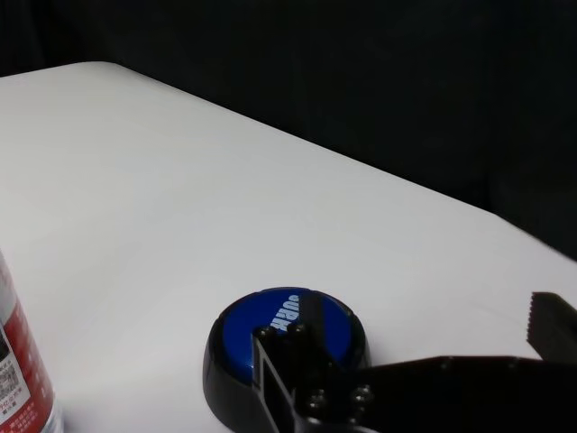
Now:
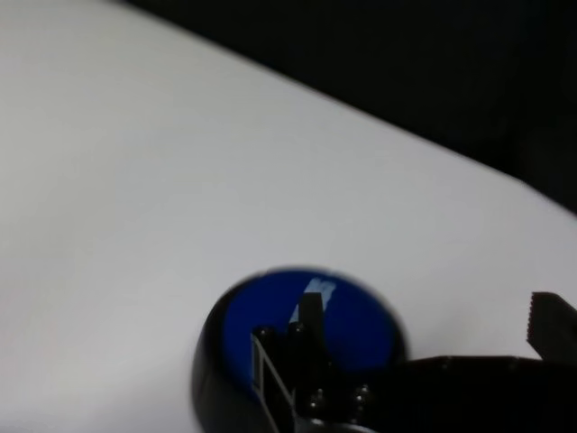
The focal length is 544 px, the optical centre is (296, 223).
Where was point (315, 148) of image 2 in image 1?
[318, 194]
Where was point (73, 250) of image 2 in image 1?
[119, 282]
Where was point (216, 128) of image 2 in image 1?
[236, 181]
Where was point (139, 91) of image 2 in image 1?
[175, 153]
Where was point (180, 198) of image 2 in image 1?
[203, 240]
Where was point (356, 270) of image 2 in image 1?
[341, 292]
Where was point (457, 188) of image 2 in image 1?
[437, 223]
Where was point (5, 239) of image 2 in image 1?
[68, 275]
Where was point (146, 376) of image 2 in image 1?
[169, 373]
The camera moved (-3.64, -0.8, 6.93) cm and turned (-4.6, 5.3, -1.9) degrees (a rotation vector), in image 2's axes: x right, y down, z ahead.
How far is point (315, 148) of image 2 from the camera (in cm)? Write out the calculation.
In image 1: (318, 194)
Lens distortion: small
Corrected for the turn = (318, 194) rotated by (4.6, -5.3, 1.9) degrees = (269, 150)
Parallax in x = 269 − 315 = -46 px
Pixels from centre = 269 − 296 = -27 px
Depth = (focal length × move right − pixels from centre × move ahead) ÷ parallax = (544 × (-3.64) − (-27) × 6.93) ÷ (-46) = (-1980.16 − (-187.11)) ÷ (-46) = -1793.05 ÷ (-46) = 39.0 cm
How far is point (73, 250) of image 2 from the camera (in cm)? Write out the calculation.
In image 1: (119, 282)
Lens distortion: small
Corrected for the turn = (119, 282) rotated by (4.6, -5.3, 1.9) degrees = (61, 232)
Parallax in y = 232 − 250 = -18 px
Pixels from centre = 232 − 223 = 9 px
Depth = (focal length × move down − pixels from centre × move ahead) ÷ parallax = (544 × (-0.8) − 9 × 6.93) ÷ (-18) = (-435.2 − 62.37) ÷ (-18) = -497.57 ÷ (-18) = 27.6 cm
